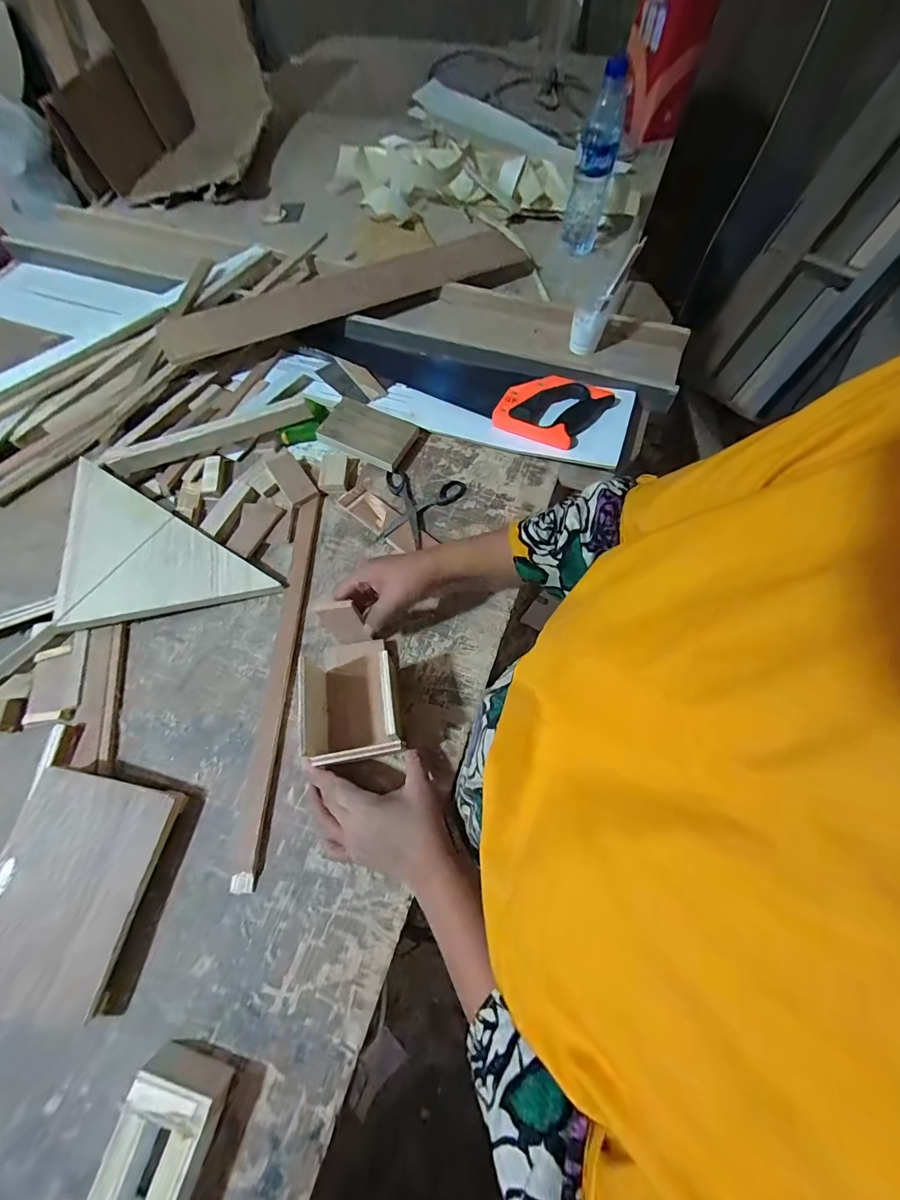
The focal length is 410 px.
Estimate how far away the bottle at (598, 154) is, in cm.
71.8
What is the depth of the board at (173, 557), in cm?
50.4
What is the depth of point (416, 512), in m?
0.543
